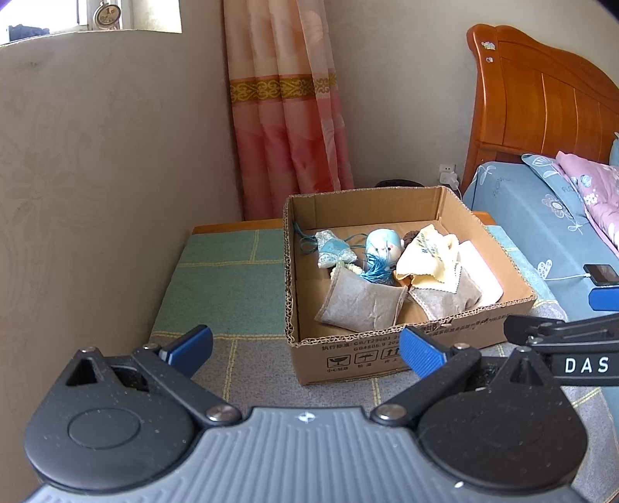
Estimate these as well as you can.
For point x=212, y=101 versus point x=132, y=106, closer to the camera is point x=132, y=106.
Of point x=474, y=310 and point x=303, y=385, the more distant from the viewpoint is point x=303, y=385.
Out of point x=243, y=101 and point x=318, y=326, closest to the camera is point x=318, y=326.
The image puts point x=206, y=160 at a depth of 0.560 metres.
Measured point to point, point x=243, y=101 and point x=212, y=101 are 0.128 metres apart.
